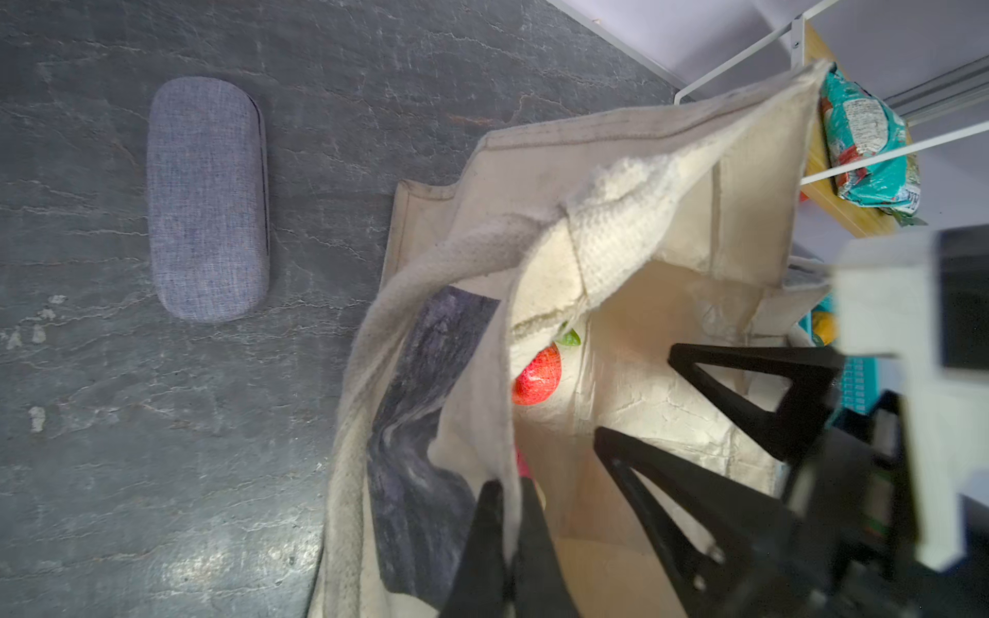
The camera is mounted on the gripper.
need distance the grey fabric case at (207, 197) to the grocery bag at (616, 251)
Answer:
27.4 centimeters.
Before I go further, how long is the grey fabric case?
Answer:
15.9 centimeters.
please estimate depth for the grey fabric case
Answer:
23.2 centimeters.
